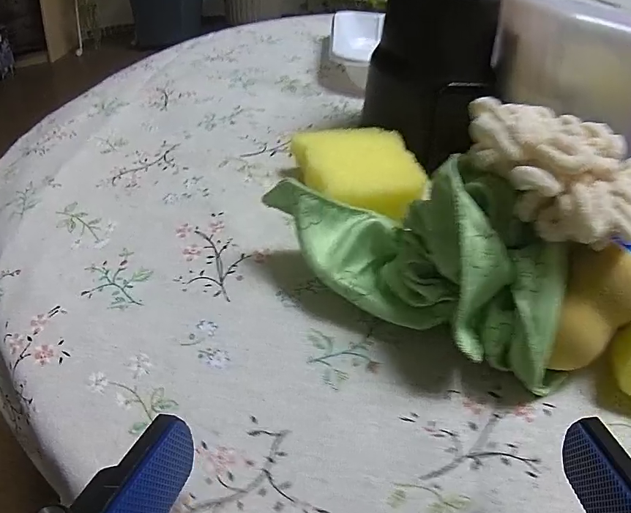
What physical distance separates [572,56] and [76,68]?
2.219 m

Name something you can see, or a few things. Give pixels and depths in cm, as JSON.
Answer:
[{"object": "cream chenille mitt", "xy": [569, 176], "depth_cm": 13.1}, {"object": "frosted plastic container", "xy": [584, 59], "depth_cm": 20.1}, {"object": "tan peanut-shaped sponge", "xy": [595, 301], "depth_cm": 14.6}, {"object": "round floral table", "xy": [233, 338], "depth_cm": 19.4}, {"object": "black box", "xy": [423, 59], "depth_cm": 23.8}, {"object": "green cloth", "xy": [452, 257], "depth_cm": 15.3}]

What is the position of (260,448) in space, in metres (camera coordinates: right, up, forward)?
(-0.022, -0.070, 0.156)

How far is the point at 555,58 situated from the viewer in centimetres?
20.7

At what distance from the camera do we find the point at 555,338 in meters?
0.150

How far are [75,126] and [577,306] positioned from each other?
0.391 meters

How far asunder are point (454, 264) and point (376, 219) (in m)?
0.042

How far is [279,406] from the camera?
0.169 meters

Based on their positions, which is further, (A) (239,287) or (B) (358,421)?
(A) (239,287)

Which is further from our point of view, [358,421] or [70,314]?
[70,314]

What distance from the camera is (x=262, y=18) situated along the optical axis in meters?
1.777

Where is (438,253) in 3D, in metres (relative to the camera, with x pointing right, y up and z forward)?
(0.044, 0.001, 0.157)

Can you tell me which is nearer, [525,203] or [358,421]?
[525,203]

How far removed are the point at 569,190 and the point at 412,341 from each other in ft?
0.310

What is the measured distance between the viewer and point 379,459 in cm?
15.2

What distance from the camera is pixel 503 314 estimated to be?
0.153m

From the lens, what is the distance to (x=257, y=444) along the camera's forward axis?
157 millimetres

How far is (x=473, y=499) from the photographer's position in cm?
13.8
